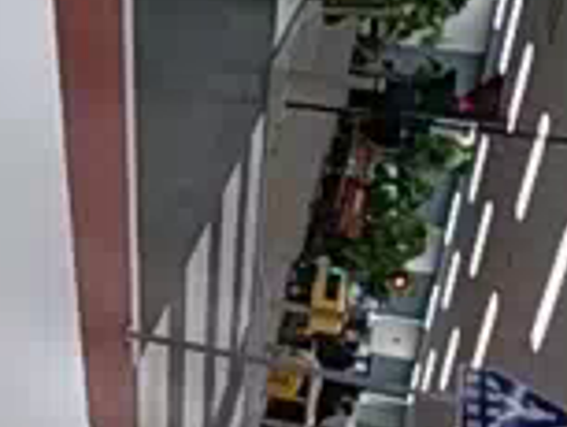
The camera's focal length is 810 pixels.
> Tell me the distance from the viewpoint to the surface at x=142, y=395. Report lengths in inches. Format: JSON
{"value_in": 159.1}
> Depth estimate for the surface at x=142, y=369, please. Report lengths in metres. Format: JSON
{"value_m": 3.968}
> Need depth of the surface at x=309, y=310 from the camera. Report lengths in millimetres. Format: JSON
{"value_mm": 9226}
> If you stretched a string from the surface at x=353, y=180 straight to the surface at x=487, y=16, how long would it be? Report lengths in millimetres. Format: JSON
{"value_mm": 2531}
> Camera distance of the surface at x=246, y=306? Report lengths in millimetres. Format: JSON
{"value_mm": 6790}
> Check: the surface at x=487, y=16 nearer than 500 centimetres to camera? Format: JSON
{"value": false}
